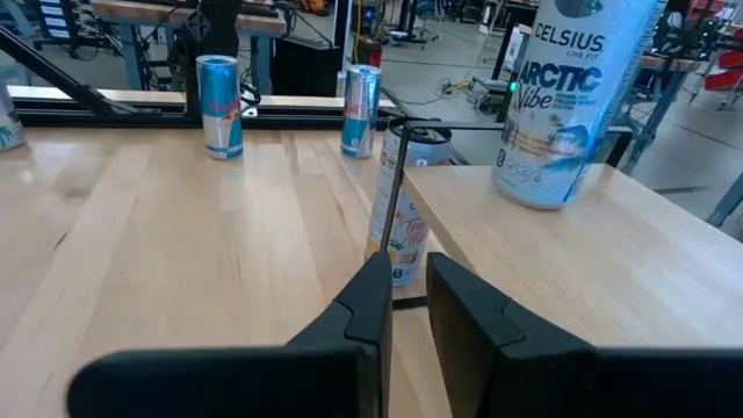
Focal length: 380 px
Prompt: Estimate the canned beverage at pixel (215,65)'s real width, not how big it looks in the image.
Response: 4.9 cm, roughly.

